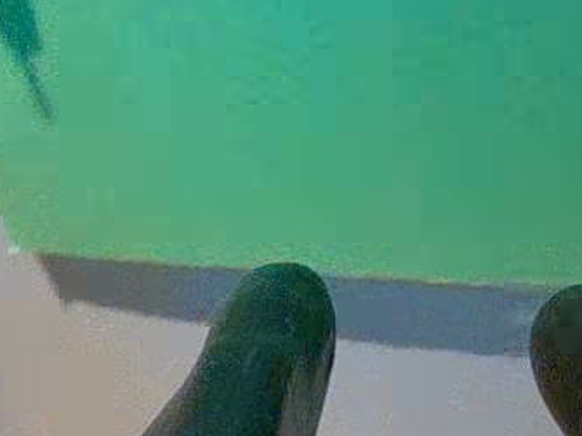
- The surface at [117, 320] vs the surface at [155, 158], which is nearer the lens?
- the surface at [155, 158]
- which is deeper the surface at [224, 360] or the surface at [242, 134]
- the surface at [242, 134]
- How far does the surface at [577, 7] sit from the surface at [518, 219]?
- 8.0 cm
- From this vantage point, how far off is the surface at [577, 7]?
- 21.6 cm
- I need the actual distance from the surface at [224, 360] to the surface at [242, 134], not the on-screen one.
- 24.3 cm
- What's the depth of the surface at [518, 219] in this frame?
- 25.8 cm
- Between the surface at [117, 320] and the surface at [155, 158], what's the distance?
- 15.1 cm
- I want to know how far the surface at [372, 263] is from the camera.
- 30.6 cm
